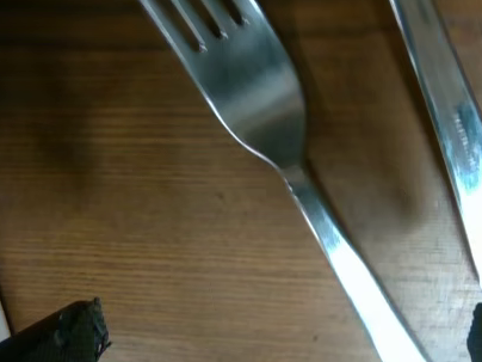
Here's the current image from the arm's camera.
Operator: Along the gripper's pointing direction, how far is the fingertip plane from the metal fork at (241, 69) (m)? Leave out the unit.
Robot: 0.041
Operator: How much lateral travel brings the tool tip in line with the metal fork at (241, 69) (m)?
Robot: 0.011 to the left
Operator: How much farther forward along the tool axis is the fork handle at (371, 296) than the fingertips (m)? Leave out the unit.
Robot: 0.030
